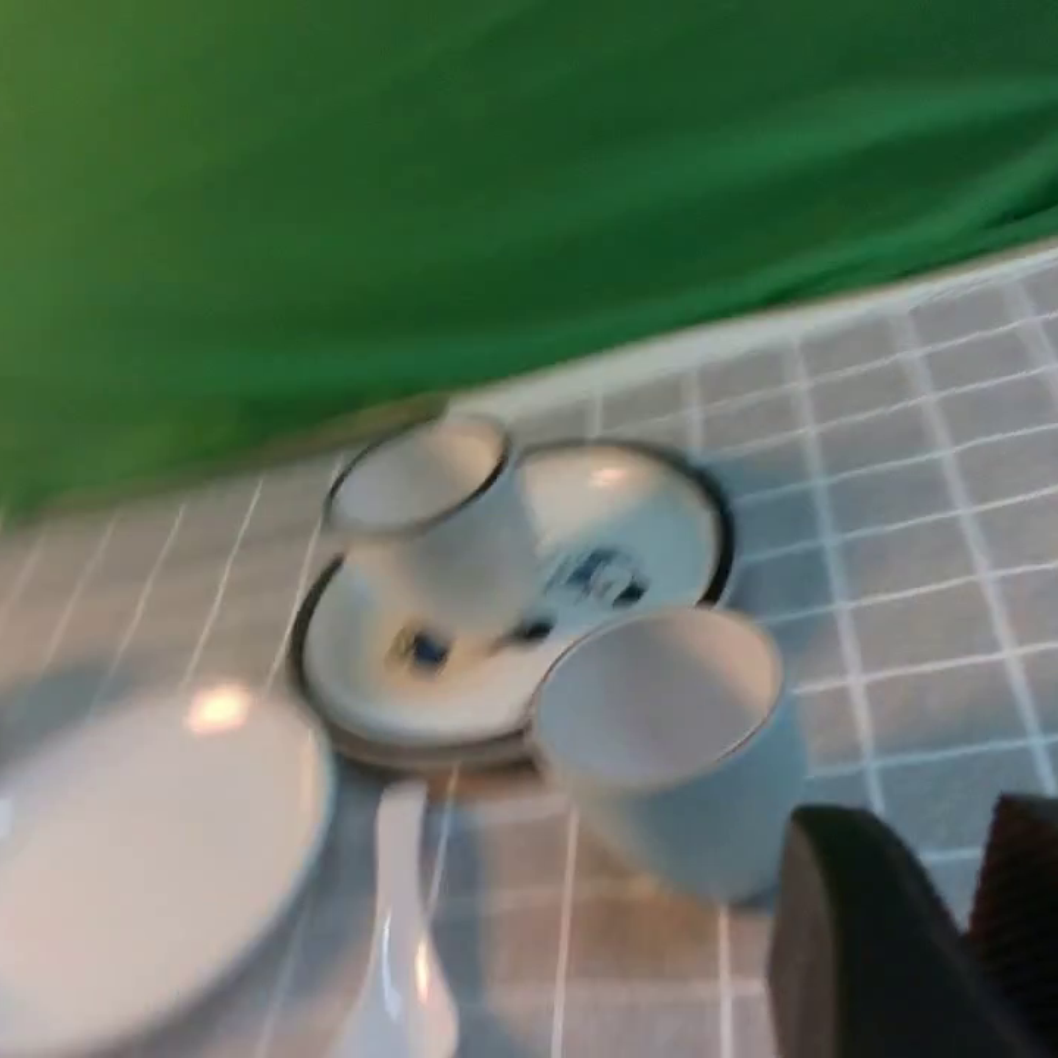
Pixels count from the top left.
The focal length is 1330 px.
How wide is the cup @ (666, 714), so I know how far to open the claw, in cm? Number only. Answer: 8.2
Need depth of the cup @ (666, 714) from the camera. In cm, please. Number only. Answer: 40.4
